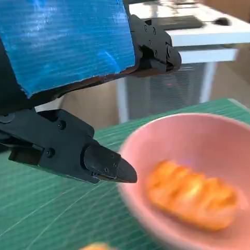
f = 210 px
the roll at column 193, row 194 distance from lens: 23 centimetres
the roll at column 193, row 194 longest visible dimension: 10 centimetres
